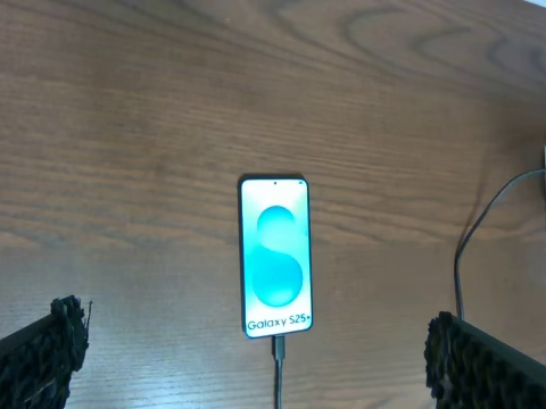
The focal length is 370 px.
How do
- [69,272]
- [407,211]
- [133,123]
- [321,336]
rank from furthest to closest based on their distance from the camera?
[407,211] → [321,336] → [133,123] → [69,272]

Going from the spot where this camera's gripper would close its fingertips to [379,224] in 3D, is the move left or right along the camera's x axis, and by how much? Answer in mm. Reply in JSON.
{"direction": "right", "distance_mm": 128}

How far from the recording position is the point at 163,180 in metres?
0.34

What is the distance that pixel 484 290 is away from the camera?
0.50 metres

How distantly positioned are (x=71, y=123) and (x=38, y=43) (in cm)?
7.1

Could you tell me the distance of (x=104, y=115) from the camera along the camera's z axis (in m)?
0.32

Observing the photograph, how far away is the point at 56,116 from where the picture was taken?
30.4 cm

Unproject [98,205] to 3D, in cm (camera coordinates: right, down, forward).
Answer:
(-15.3, 0.1, 31.5)

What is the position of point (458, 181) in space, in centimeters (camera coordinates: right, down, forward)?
(24.0, -3.0, 48.9)

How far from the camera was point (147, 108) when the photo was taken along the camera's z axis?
335 mm

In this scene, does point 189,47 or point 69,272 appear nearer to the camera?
point 69,272

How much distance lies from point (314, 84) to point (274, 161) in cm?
10.0

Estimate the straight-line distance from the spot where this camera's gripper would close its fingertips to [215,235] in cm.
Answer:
26.6

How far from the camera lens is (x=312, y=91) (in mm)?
406

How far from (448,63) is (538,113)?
0.604ft

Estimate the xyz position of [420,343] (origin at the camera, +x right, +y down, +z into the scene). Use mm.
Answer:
(177, 169, 453)

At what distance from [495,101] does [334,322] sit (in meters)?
0.38

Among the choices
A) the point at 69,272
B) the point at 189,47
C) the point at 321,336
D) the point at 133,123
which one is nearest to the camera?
the point at 69,272

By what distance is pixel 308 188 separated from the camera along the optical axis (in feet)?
1.31

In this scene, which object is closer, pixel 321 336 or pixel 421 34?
pixel 321 336

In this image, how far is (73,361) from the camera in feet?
0.31

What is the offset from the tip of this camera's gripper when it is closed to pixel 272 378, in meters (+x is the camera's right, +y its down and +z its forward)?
(0.005, 0.144, 0.279)

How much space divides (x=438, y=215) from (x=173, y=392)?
0.37m

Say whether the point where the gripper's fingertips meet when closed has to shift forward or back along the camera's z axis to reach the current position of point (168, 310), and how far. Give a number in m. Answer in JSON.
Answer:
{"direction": "forward", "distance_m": 0.241}

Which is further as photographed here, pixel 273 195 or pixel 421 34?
pixel 421 34

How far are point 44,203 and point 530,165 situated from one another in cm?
61.8

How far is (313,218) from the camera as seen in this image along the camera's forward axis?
1.313ft
